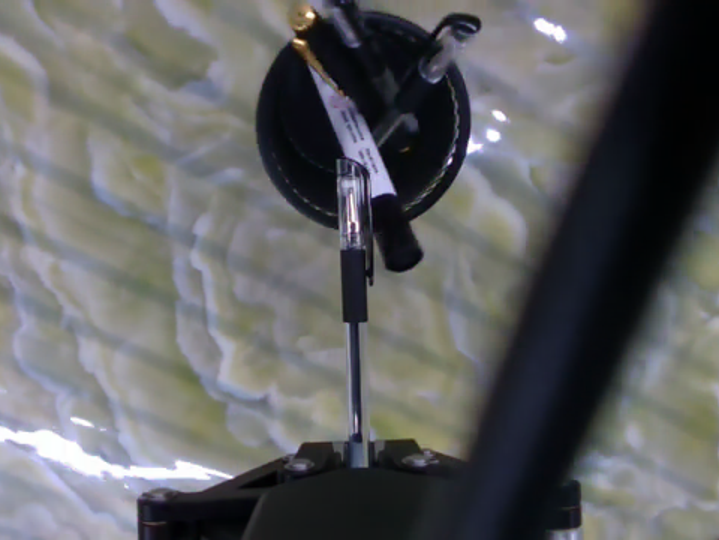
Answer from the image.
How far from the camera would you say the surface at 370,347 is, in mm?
423

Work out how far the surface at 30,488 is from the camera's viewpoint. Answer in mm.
437

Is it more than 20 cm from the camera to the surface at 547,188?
Yes

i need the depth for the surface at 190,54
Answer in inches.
14.0

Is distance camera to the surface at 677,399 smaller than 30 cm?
No

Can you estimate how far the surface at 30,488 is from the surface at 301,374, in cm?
19.1

